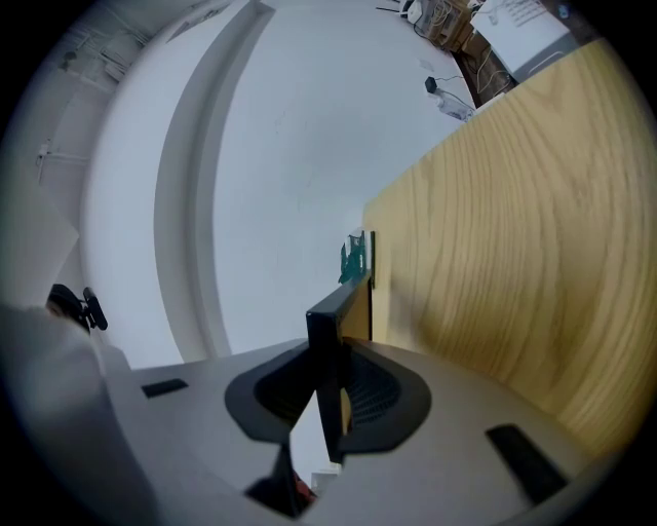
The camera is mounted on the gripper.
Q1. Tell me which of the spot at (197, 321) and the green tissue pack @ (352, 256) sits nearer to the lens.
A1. The green tissue pack @ (352, 256) is in front.

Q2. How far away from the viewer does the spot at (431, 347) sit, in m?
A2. Somewhere near 0.165 meters.

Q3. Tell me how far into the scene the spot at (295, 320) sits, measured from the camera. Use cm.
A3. The spot at (295, 320) sits about 60.0 centimeters away.

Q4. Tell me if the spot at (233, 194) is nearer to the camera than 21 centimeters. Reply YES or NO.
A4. NO

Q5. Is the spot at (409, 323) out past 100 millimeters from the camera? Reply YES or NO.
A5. YES

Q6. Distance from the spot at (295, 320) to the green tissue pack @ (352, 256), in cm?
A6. Somewhere around 35.8 centimeters.

